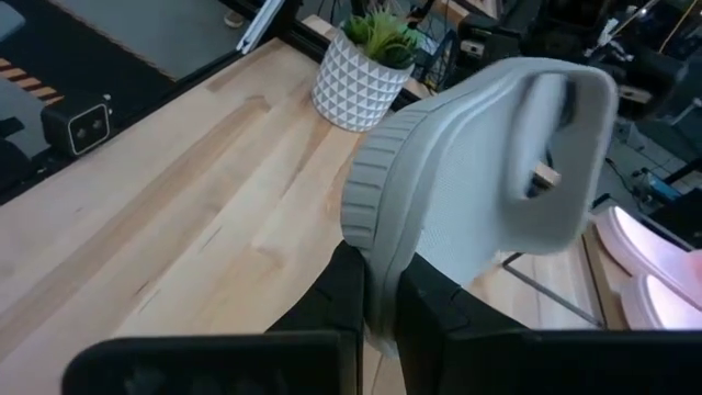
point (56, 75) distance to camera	138.6 cm
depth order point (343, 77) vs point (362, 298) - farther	point (343, 77)
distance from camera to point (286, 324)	6.2 cm
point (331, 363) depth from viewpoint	3.6 cm
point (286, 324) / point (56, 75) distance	181.1 cm
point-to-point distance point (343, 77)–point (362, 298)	49.8 cm
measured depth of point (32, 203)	30.7 cm
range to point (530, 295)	53.7 cm
